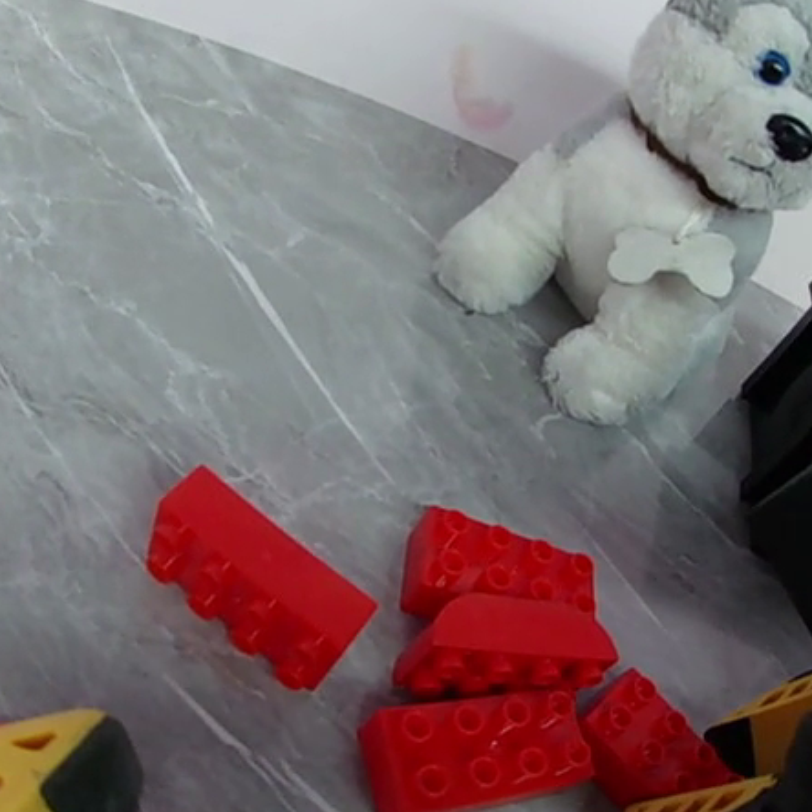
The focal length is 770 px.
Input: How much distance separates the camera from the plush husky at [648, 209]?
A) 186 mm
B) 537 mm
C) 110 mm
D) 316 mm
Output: D)
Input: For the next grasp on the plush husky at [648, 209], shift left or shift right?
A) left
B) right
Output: B)
